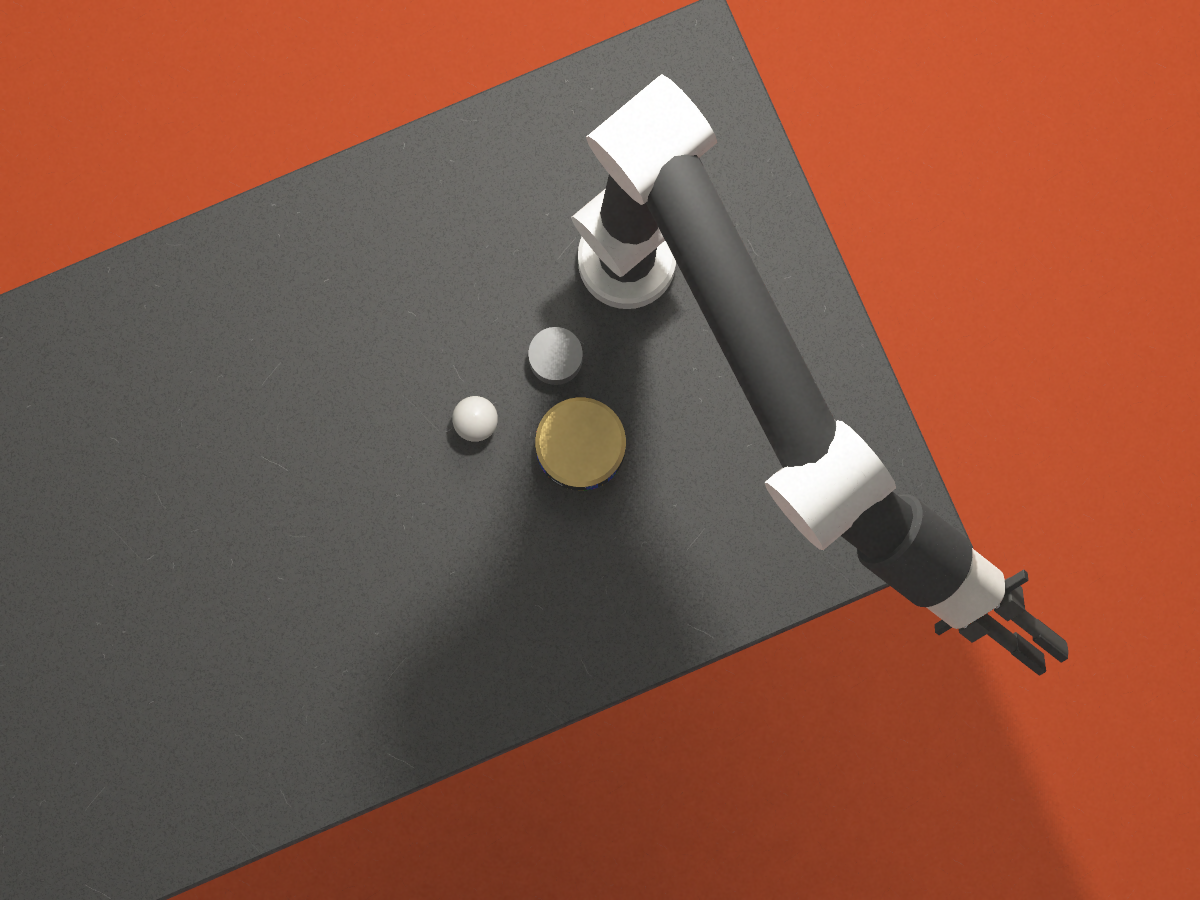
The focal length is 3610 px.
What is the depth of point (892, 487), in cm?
287.2
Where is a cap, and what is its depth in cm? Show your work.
Pixel: (555, 355)
Endpoints: (556, 327), (556, 384)
Apparent size = 384 - 327 = 57 px
Actual size: about 5.4 cm
Depth = focal length * actual size / apparent size = 3610 * 5.4 / 57 = 342.0 cm
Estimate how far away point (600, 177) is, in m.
3.458
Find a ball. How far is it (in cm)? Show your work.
Pixel: (475, 418)
Endpoints: (459, 402), (491, 434)
Apparent size = sqrt((491 - 459)^2 + (434 - 402)^2) = 45 px
Actual size: about 4.2 cm
Depth = focal length * actual size / apparent size = 3610 * 4.2 / 45 = 336.9 cm
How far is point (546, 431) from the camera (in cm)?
338.6
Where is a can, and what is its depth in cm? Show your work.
Pixel: (580, 444)
Endpoints: (580, 398), (580, 490)
Apparent size = 490 - 398 = 92 px
Actual size: about 8.7 cm
Depth = focal length * actual size / apparent size = 3610 * 8.7 / 92 = 341.4 cm
